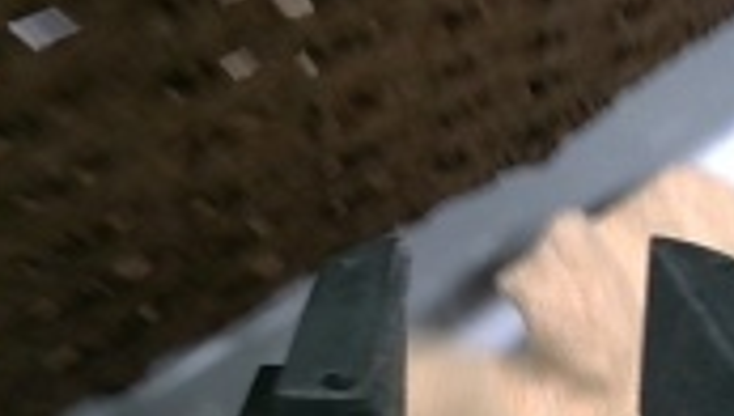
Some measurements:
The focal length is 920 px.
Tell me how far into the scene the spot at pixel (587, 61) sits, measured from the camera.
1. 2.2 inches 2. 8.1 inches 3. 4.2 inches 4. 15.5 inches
2.
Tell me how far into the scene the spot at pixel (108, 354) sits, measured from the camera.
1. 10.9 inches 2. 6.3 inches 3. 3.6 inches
2.
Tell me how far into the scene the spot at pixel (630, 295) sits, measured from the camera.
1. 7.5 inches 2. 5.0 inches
1.
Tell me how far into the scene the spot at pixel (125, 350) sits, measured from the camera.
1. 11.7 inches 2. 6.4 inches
2.
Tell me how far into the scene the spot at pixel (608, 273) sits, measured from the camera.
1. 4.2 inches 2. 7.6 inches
2.
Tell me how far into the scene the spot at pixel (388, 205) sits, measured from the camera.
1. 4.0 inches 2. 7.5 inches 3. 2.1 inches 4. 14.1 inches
2.
